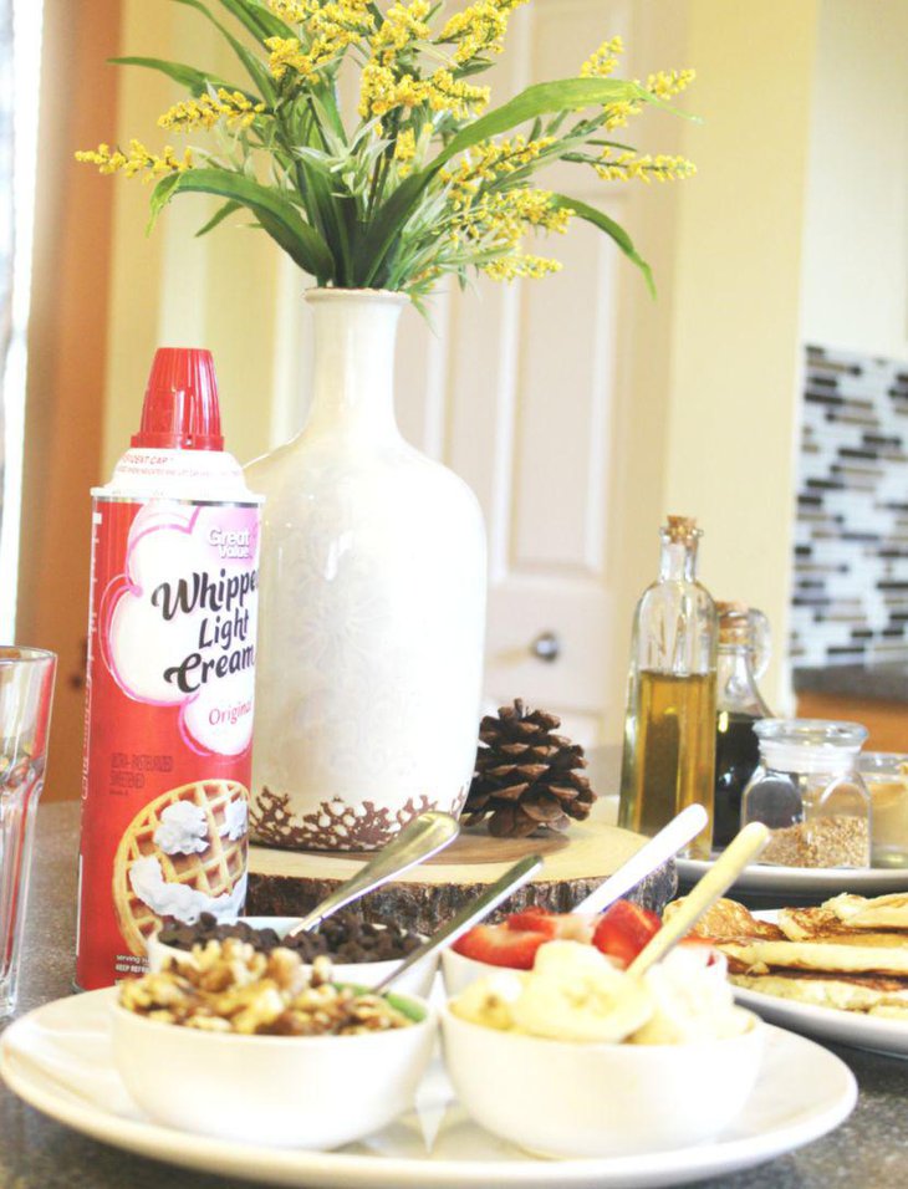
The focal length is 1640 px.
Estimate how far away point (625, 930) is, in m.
0.709
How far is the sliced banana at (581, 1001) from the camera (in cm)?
58.6
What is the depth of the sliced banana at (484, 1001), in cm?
60.6
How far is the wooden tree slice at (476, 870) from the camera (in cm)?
91.8
